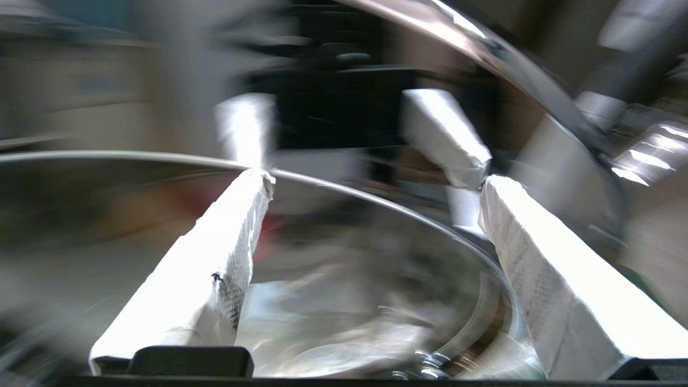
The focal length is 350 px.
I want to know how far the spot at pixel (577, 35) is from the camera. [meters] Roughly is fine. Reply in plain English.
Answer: Looks like 0.37 m.
